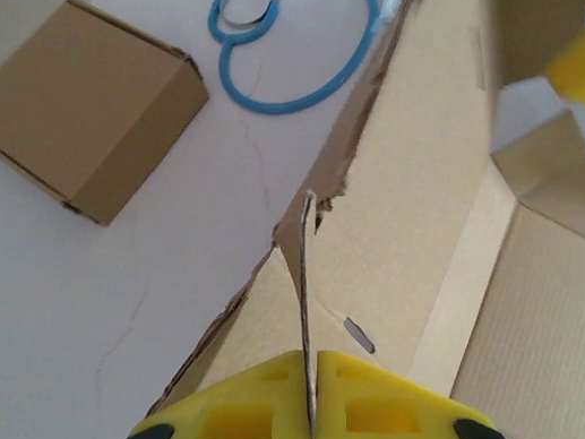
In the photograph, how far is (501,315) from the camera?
0.279 m

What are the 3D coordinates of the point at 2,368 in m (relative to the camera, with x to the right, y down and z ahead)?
(-0.227, 0.117, 0.356)

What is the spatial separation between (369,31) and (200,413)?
1.321 ft

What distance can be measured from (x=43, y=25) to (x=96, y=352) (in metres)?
0.294

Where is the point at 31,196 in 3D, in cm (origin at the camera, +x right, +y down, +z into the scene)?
(-23.6, -2.1, 40.7)

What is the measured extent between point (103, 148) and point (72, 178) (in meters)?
0.032

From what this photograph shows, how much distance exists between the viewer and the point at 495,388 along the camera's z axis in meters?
0.266

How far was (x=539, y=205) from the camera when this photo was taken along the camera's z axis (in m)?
0.295

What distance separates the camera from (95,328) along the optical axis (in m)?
0.355

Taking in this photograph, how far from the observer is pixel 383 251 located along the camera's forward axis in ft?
0.541

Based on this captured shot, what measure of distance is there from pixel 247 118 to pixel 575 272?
0.283 metres

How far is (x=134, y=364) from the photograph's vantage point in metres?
0.340

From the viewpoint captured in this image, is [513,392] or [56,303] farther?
[56,303]

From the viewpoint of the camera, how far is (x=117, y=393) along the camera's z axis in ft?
1.099

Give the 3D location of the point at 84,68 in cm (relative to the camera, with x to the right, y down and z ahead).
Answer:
(-17.6, -12.8, 37.8)

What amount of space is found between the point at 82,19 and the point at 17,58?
6.6 cm

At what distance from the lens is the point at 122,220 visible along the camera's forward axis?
38.4cm

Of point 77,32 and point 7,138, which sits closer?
point 7,138

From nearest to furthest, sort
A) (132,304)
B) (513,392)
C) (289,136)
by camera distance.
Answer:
1. (513,392)
2. (132,304)
3. (289,136)

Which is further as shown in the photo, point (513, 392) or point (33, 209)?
point (33, 209)

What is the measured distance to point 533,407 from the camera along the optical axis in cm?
26.3

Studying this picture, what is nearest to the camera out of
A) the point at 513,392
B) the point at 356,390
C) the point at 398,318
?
the point at 356,390

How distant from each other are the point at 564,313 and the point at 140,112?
33.7 cm
